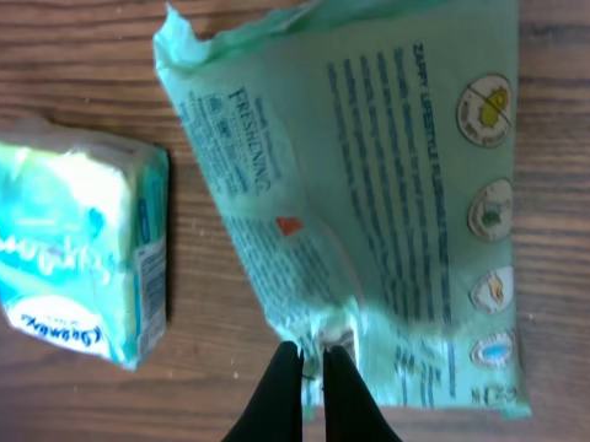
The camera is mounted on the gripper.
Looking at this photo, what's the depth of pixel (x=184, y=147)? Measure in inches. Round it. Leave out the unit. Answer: 5
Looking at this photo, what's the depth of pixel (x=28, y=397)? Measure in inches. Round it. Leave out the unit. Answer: 9
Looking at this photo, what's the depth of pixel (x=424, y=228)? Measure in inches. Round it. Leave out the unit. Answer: 4
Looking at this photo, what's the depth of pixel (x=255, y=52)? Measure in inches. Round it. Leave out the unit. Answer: 4
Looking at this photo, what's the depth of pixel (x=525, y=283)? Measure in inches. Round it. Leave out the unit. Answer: 4
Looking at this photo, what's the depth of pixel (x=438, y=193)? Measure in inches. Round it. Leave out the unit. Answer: 4
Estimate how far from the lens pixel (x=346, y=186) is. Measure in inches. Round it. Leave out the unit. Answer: 4
